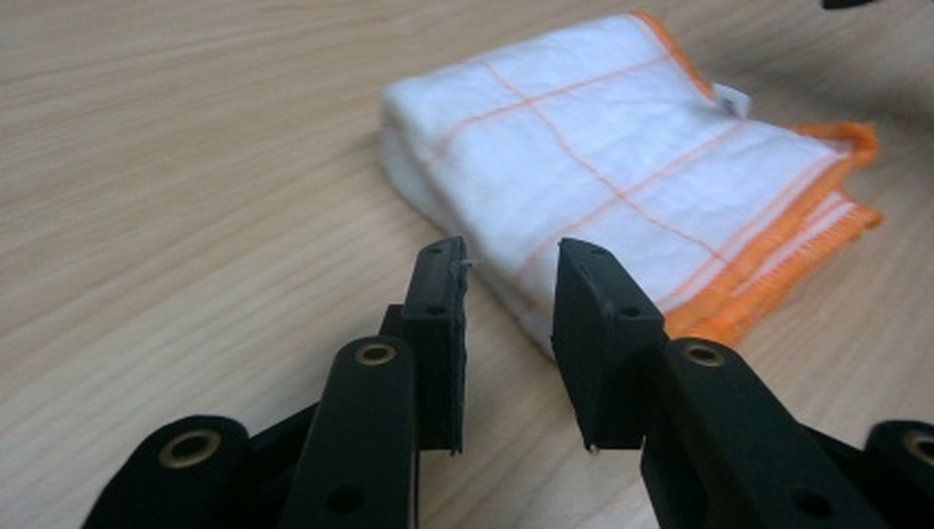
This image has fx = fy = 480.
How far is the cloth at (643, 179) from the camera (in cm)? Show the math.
Actual size ≈ 15.5 cm
Edges: (397, 188), (846, 172)
Apparent size = √((846 - 397)² + (188 - 172)²) = 449 px
Distance = focal length × actual size / apparent size = 480 × 15.5 / 449 = 16.6 cm
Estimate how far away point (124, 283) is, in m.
0.133
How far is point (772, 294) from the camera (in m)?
0.149
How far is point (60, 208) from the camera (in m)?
0.143
